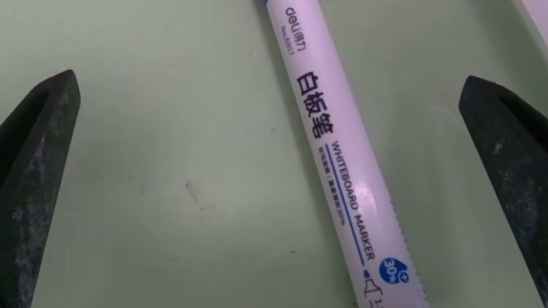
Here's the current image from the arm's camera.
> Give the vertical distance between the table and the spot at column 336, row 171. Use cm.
Its height is 1.7 centimeters.
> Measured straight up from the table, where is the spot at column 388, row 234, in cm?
Its height is 1.8 centimeters.
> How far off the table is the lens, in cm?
The camera is at 15.0 centimeters.
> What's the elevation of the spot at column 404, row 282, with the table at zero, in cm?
It's 1.8 centimeters up.
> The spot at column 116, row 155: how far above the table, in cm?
Its height is 0.0 centimeters.
